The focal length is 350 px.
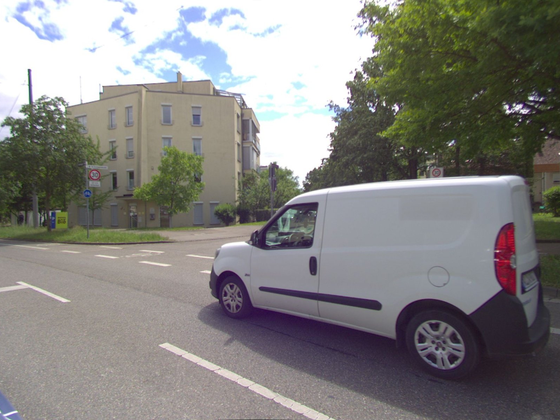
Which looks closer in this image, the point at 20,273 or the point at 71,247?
the point at 20,273

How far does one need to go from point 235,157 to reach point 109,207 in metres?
12.9

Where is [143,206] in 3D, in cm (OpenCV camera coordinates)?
(-1231, -28, 3074)

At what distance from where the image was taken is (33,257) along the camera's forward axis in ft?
40.9

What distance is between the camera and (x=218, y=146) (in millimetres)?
32815

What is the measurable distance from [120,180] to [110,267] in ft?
80.8

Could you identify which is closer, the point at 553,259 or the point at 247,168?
the point at 553,259

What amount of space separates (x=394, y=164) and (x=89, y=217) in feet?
109

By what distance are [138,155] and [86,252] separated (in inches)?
693

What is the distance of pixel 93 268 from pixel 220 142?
24.5 meters

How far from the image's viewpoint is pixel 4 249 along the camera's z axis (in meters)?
15.6

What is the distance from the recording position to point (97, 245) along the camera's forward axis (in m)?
16.2

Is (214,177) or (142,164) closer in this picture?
(142,164)

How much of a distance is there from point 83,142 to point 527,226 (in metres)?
22.9

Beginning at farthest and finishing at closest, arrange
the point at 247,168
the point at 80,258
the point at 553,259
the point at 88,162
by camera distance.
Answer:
the point at 247,168 > the point at 88,162 > the point at 80,258 > the point at 553,259

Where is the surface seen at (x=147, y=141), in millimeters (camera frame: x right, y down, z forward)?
(-11939, -6008, 30796)

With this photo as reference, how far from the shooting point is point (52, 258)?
483 inches

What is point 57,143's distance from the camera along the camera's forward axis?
64.0 ft

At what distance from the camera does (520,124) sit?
931 cm

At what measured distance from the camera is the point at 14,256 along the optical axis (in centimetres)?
1291

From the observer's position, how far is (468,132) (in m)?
8.48

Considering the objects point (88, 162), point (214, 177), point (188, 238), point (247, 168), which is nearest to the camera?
point (188, 238)

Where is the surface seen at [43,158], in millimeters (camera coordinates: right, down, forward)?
(-13576, -2899, 19253)
